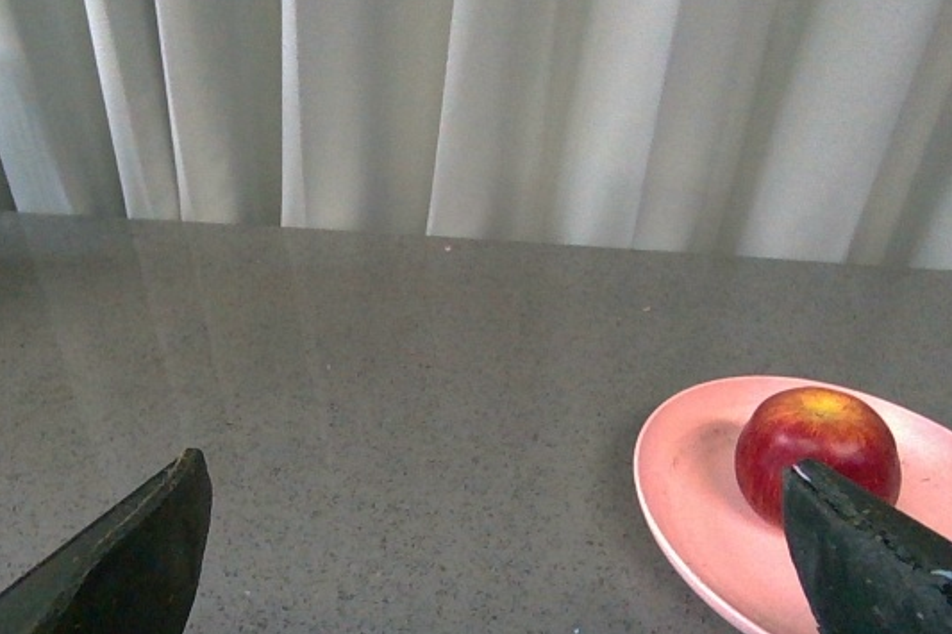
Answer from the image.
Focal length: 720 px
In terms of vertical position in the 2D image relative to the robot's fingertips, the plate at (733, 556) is further down.
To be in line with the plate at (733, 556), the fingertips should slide 6in right.
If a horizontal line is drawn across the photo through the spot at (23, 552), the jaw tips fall above it.
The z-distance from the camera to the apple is 15in.
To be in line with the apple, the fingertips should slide 8in right.
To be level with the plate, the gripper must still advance 8in.
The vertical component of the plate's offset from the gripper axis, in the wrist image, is 9in down.
